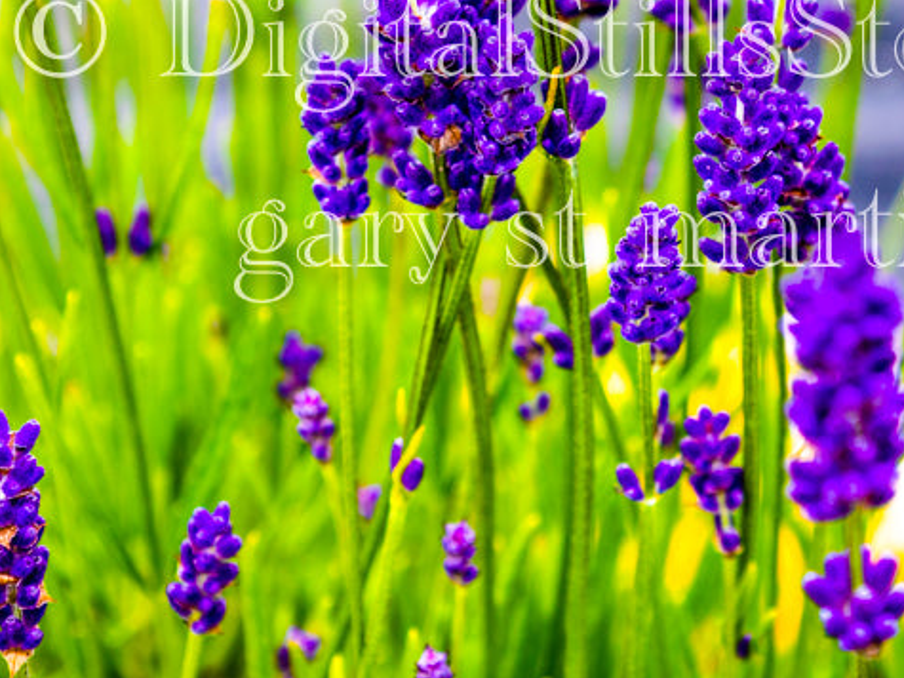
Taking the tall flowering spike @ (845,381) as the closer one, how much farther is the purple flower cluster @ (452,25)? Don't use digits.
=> five centimetres
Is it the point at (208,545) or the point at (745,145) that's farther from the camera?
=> the point at (208,545)
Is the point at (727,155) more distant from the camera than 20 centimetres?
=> yep
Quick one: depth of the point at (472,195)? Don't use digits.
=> thirty-three centimetres
